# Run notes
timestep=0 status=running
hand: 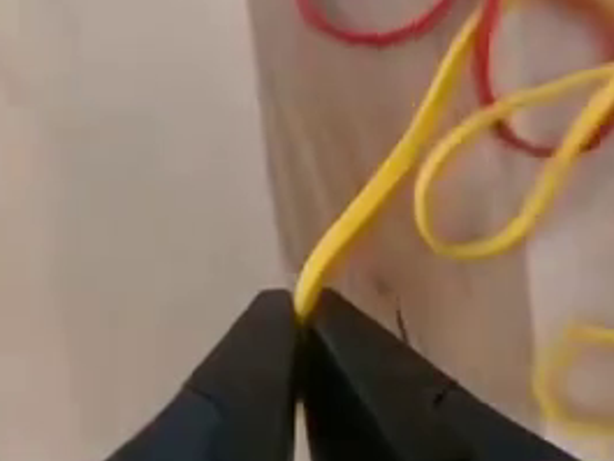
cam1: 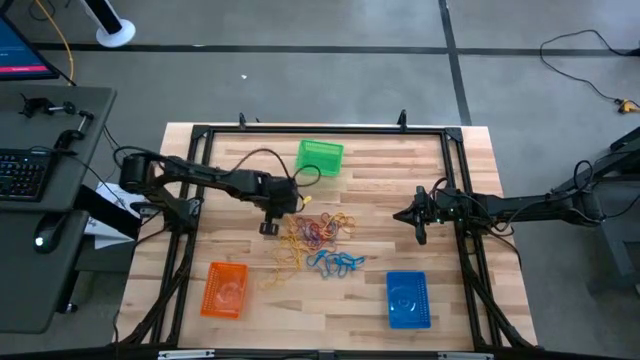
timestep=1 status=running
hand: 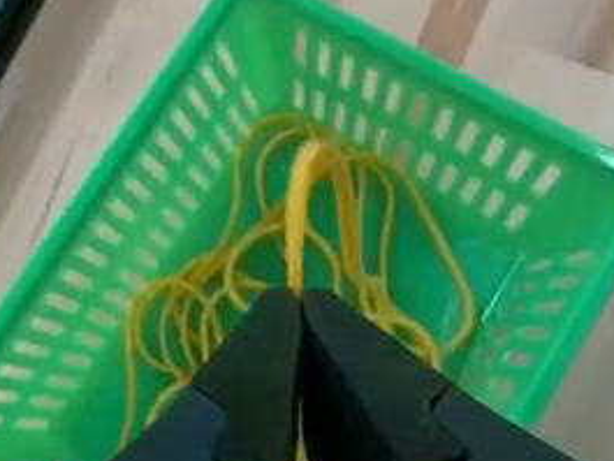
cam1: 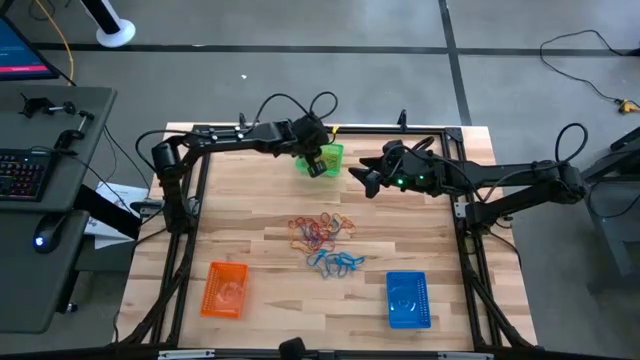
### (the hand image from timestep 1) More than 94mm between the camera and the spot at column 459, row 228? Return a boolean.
true

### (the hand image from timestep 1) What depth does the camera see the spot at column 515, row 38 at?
Its depth is about 239mm.

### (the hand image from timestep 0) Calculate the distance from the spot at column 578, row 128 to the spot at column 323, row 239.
I'd say 49mm.

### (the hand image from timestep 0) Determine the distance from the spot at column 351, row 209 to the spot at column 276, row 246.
It comes to 16mm.

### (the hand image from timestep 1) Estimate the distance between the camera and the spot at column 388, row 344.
The depth is 89mm.

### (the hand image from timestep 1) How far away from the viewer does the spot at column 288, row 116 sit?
I'd say 227mm.

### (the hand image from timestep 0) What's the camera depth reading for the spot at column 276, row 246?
Maybe 141mm.

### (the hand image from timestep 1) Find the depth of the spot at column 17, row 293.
Around 170mm.

